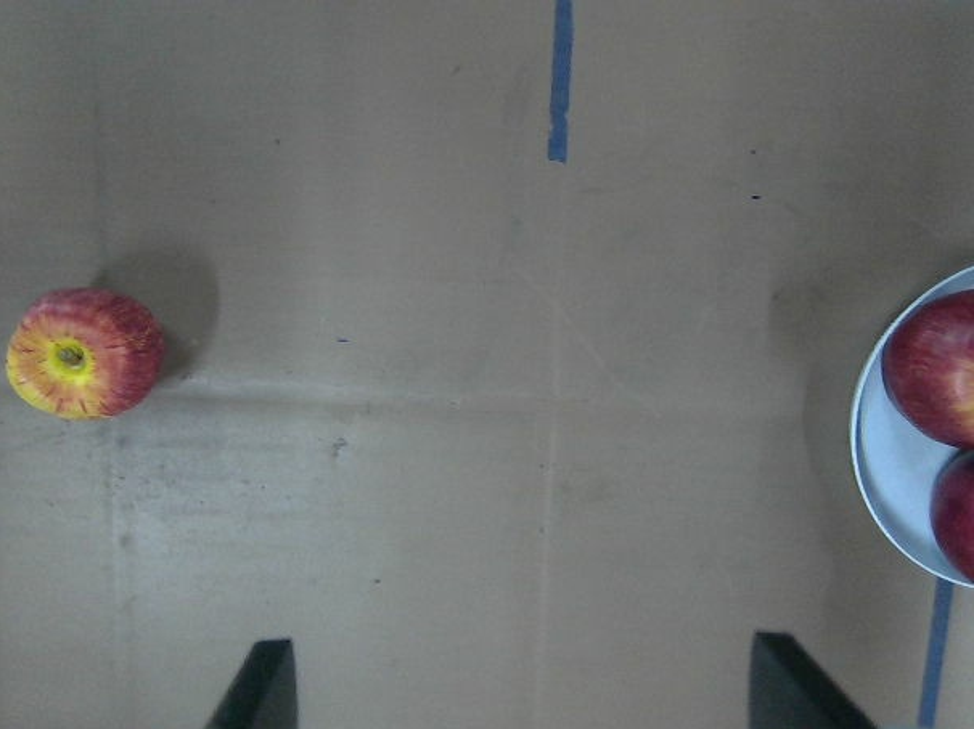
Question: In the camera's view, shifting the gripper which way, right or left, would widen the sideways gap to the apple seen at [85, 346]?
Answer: right

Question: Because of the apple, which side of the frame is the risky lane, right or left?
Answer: left

